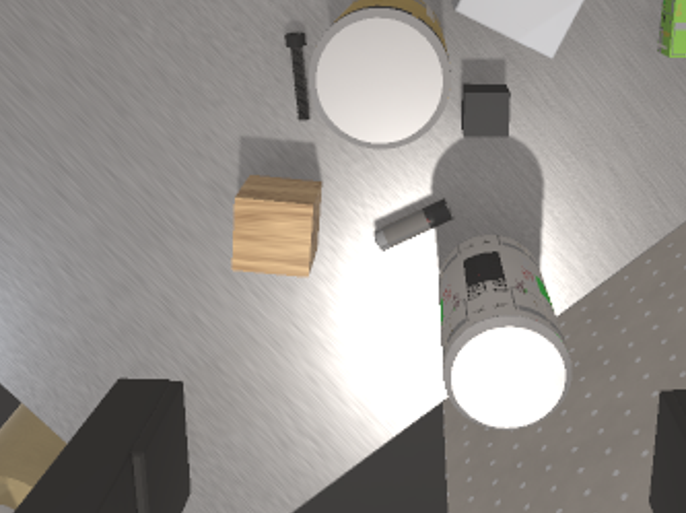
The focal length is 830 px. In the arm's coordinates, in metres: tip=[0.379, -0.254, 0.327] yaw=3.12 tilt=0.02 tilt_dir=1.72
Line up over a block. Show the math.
Block: at (485, 110)
Spot straight below the gripper: (419, 123)
Offset right in the picture ≈ 0.038 m
Offset up in the picture ≈ -0.014 m
Picture right, in the arm's axes = (cos(yaw), sin(yaw)) = (cos(3.12), sin(3.12)) = (-1.000, 0.022)
Picture up, in the arm's axes = (-sin(yaw), cos(yaw)) = (-0.022, -1.000)
Move = offset right · picture right + offset up · picture up = 0.038 · (-1.000, 0.022) + (-0.014) · (-0.022, -1.000) = (-0.038, 0.015) m
New position = tip + move = (0.379, -0.254) + (-0.038, 0.015) = (0.341, -0.239) m
Length of the move = √((-0.038)² + 0.015²) = 0.041 m
Lined up before moving (within 0.02 m)? 0.041 ≥ 0.02, so no
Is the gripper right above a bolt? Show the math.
Bolt: at (299, 73)
Spot straight below the gripper: (419, 123)
Offset right in the picture ≈ -0.071 m
Offset up in the picture ≈ 0.003 m
Picture right, in the arm's axes = (cos(yaw), sin(yaw)) = (cos(3.12), sin(3.12)) = (-1.000, 0.022)
Picture up, in the arm's axes = (-sin(yaw), cos(yaw)) = (-0.022, -1.000)
Move = offset right · picture right + offset up · picture up = -0.071 · (-1.000, 0.022) + 0.003 · (-0.022, -1.000) = (0.071, -0.005) m
New position = tip + move = (0.379, -0.254) + (0.071, -0.005) = (0.450, -0.259) m
Length of the move = √(0.071² + (-0.005)²) = 0.071 m
Lined up (within 0.02 m)? 0.071 ≥ 0.02, so no
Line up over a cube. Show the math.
Cube: at (277, 225)
Spot straight below the gripper: (419, 123)
Offset right in the picture ≈ -0.081 m
Offset up in the picture ≈ -0.080 m
Picture right, in the arm's axes = (cos(yaw), sin(yaw)) = (cos(3.12), sin(3.12)) = (-1.000, 0.022)
Picture up, in the arm's axes = (-sin(yaw), cos(yaw)) = (-0.022, -1.000)
Move = offset right · picture right + offset up · picture up = -0.081 · (-1.000, 0.022) + (-0.080) · (-0.022, -1.000) = (0.083, 0.078) m
New position = tip + move = (0.379, -0.254) + (0.083, 0.078) = (0.462, -0.176) m
Length of the move = √(0.083² + 0.078²) = 0.114 m
Lined up before moving (within 0.02 m)? 0.114 ≥ 0.02, so no
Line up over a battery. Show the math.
Battery: at (413, 225)
Spot straight below the gripper: (419, 123)
Offset right in the picture ≈ -0.003 m
Offset up in the picture ≈ -0.091 m
Picture right, in the arm's axes = (cos(yaw), sin(yaw)) = (cos(3.12), sin(3.12)) = (-1.000, 0.022)
Picture up, in the arm's axes = (-sin(yaw), cos(yaw)) = (-0.022, -1.000)
Move = offset right · picture right + offset up · picture up = -0.003 · (-1.000, 0.022) + (-0.091) · (-0.022, -1.000) = (0.005, 0.091) m
New position = tip + move = (0.379, -0.254) + (0.005, 0.091) = (0.384, -0.163) m
Length of the move = √(0.005² + 0.091²) = 0.091 m
Lined up before moving (within 0.02 m)? 0.091 ≥ 0.02, so no
